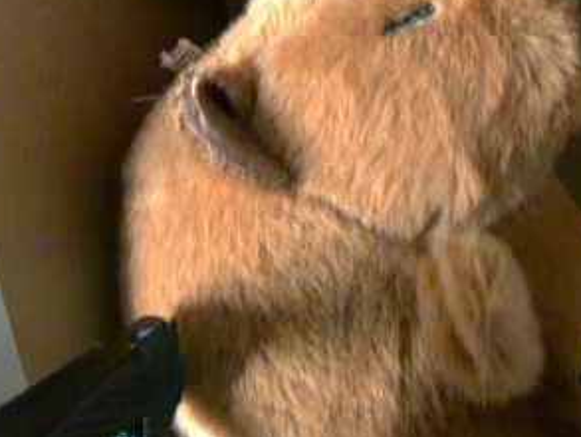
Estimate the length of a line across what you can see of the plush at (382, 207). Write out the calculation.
Actual span ≈ 7.4 cm
Opposite edges: (123, 207), (576, 207)
Span in the image = 576 - 123 = 453 px
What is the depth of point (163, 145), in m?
0.099
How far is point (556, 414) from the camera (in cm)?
9.5
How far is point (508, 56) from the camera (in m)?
0.088
